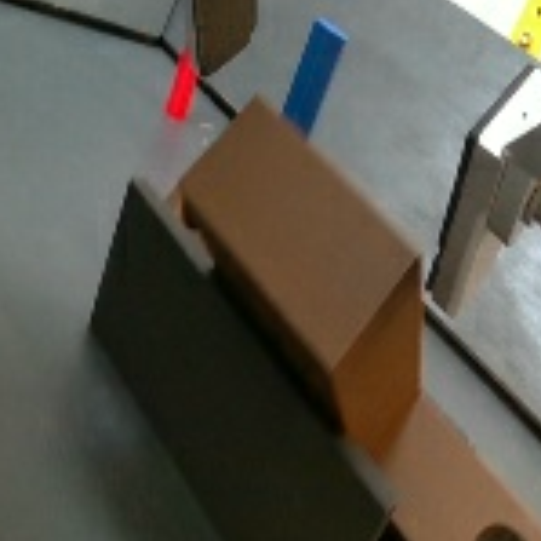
Query: What's the as-the-crow-flies distance from pixel (1, 201) to pixel (165, 216)? I need it in cm. Digits only.
Result: 9.7
Query: what is distance of pixel (1, 201) to the camera
I need it in cm. Digits only.
Result: 24.6
Query: How far does pixel (165, 216) lie from the point of view of this shot? I need it in cm. Digits only.
Result: 19.2
Query: Quick one: pixel (125, 422) or pixel (38, 23), which is farther out from the camera?
Result: pixel (38, 23)
Query: Can you tell how far pixel (208, 314) is from the camera? I need it in cm. Digits only.
Result: 17.7
Query: Quick check: how far is pixel (208, 314) from pixel (125, 422)? I need it in cm. Digits only.
Result: 4.4
Query: How much is the distance from pixel (197, 455) to pixel (38, 23)? I need it in cm. Digits only.
Result: 33.3
